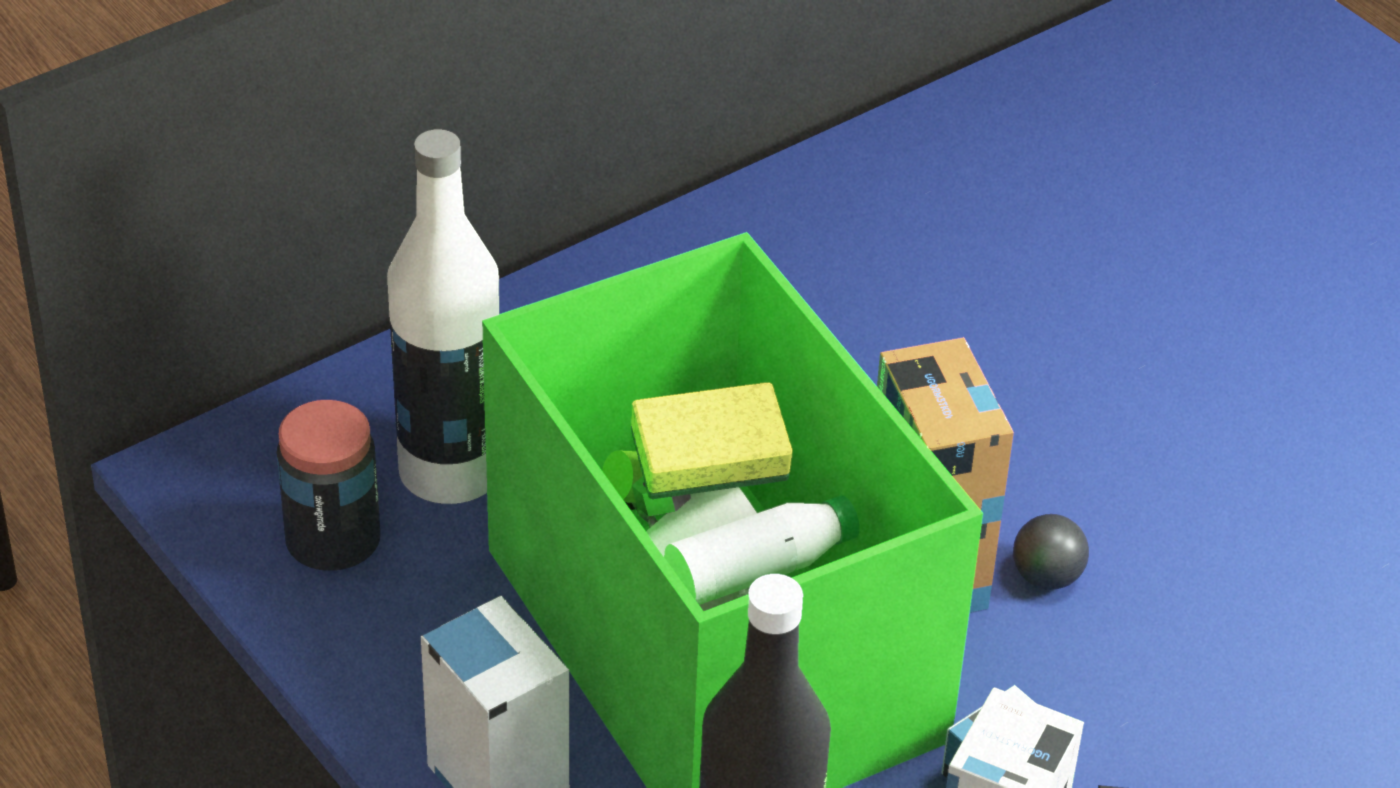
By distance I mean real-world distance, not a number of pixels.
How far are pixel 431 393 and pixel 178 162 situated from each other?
24.0 centimetres

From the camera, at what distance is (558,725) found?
1.862m

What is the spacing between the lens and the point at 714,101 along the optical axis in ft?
7.772

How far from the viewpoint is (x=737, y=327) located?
2.050 m

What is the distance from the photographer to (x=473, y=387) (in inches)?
80.39

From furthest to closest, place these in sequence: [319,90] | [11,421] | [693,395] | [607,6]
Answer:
[11,421] → [607,6] → [319,90] → [693,395]

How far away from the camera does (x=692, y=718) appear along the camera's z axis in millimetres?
1805

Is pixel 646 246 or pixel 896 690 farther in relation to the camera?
pixel 646 246

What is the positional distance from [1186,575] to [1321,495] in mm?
137

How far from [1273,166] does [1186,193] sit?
8.6 cm

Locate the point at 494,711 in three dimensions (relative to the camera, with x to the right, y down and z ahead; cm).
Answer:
(-12.7, 19.6, 180.9)

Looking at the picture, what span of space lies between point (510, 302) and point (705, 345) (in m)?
0.276

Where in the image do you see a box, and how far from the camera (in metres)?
(495, 703), 1.809 metres

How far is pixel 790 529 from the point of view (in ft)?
6.215

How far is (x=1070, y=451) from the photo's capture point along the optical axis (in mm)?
2171

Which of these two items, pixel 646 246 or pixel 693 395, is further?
pixel 646 246

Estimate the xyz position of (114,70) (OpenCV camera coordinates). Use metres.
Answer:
(-0.392, -0.217, 1.963)

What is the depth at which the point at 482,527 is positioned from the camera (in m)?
2.097
